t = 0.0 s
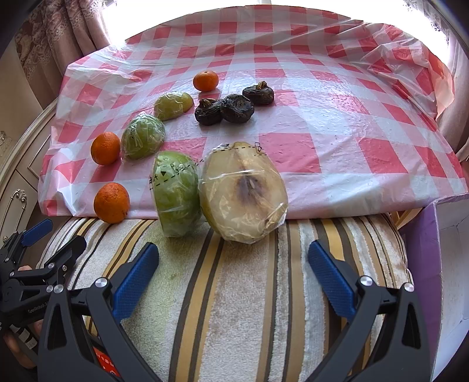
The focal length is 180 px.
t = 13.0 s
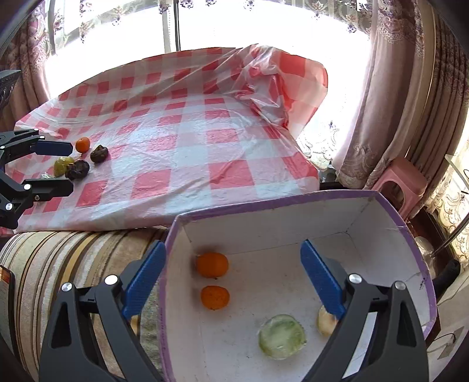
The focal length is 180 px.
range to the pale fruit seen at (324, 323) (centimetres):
16.9
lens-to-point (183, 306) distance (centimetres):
17.4
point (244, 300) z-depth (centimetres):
22.6
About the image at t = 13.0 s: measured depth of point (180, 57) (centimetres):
51.1
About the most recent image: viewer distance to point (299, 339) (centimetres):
15.9
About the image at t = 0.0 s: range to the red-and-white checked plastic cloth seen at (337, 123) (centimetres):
18.1
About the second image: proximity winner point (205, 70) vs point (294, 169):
point (294, 169)
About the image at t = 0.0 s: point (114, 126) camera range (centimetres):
26.6
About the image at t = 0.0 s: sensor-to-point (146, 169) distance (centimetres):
18.2
